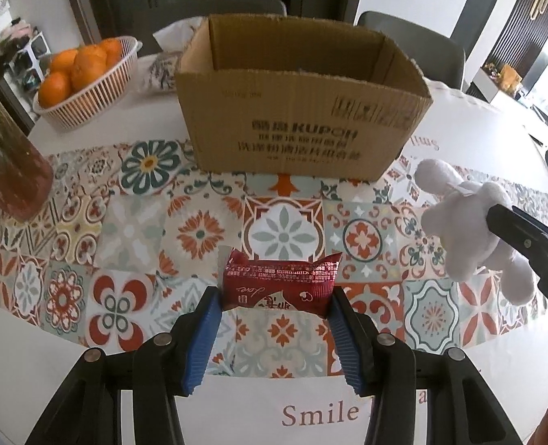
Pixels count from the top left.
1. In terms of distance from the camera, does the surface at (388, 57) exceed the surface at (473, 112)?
no
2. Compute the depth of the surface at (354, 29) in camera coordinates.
approx. 23.1 cm
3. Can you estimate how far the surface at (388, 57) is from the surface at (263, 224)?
approx. 26.4 cm
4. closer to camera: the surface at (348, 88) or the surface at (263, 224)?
the surface at (348, 88)
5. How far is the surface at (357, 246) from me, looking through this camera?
approx. 27.3 cm
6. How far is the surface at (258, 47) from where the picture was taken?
approx. 26.6 cm
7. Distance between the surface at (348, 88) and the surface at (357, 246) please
approx. 17.1 cm
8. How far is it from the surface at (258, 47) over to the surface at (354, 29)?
approx. 12.5 cm
